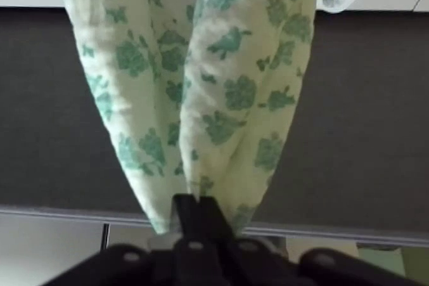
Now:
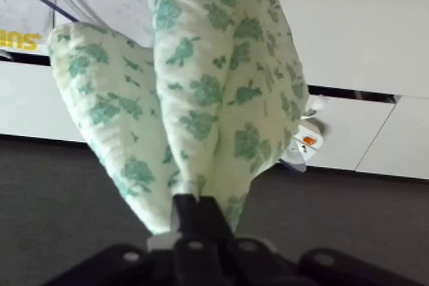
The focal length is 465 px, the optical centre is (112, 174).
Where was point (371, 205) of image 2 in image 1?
[425, 51]
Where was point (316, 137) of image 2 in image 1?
out of view
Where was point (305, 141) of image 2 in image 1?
out of view
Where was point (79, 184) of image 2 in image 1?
hidden
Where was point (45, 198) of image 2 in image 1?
[71, 70]
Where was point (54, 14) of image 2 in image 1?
out of view
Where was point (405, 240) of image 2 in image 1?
out of view
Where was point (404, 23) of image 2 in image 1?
out of view
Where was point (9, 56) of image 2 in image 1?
out of view
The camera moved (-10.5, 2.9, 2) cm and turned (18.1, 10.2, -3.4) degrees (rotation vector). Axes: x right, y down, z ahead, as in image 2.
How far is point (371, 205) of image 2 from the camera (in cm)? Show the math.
Same point in image 1: (425, 51)
Lens distortion: small
With the camera's turn undone = (425, 51) rotated by (-18.1, -10.2, 3.4) degrees = (312, 219)
Shift in x = 312 - 371 = -59 px
Pixels from centre = 312 - 112 = 200 px
Depth = (focal length · move right - pixels from centre · move ahead) / shift = (465 · (-10.5) - 200 · 2) / (-59) = (-4882.5 - 400) / (-59) = -5282.5 / (-59) = 89.5 cm
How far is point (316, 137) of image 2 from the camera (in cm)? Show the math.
Same point in image 1: out of view, so can't triangulate
Depth ≈ 81.6 cm
